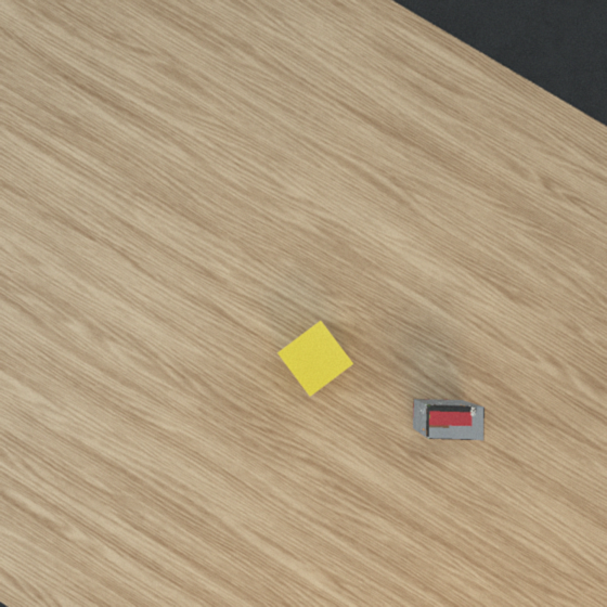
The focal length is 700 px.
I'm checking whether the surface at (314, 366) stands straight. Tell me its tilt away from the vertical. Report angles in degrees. 90
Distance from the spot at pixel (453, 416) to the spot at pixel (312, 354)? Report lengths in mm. 133
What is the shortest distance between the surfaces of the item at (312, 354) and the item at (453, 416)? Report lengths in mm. 70
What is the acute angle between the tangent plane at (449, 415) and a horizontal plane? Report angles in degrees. 0
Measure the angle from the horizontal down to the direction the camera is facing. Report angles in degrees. 86
